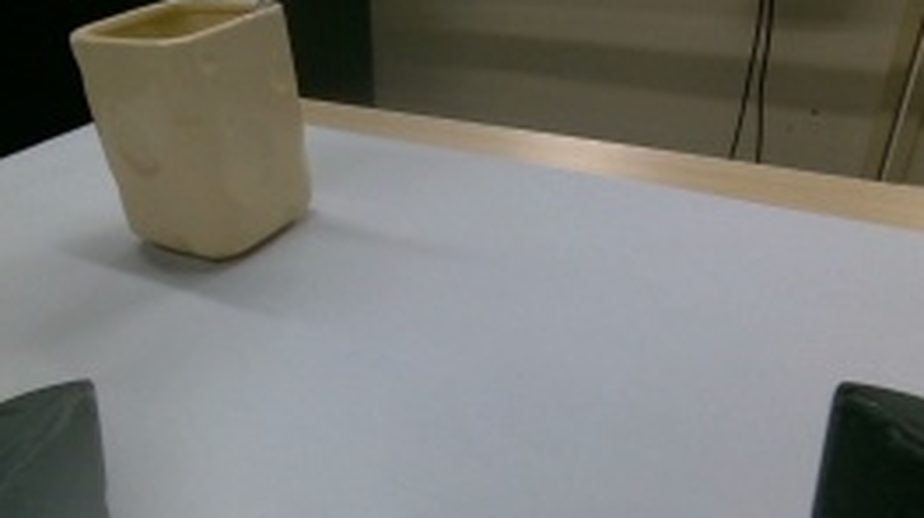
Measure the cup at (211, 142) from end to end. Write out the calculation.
Actual size ≈ 13.6 cm
Edge pixels: (168, 1), (245, 249)
Size in pixels = √((245 - 168)² + (249 - 1)²) = 260 px
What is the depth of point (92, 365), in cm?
32.1
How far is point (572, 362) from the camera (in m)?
0.289
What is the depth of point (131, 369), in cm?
31.6
